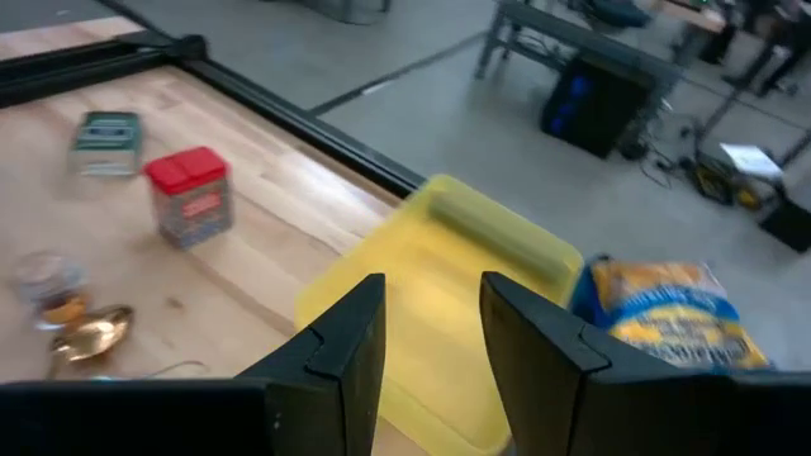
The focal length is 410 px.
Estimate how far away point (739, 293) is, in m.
1.944
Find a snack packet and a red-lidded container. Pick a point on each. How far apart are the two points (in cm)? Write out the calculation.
Snack packet: at (657, 303), depth ~ 36.4 cm
Red-lidded container: at (186, 175), depth ~ 36.9 cm
Offset across the image ~ 43.5 cm
Depth offset = 36.9 - 36.4 = 0.5 cm
Distance = sqrt(offset across the image**2 + depth offset**2) = sqrt(43.5**2 + 0.5**2) = 43.5 cm
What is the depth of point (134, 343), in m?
0.335
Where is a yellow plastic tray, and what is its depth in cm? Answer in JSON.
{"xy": [451, 236], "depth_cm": 50.3}
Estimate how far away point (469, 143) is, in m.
2.399
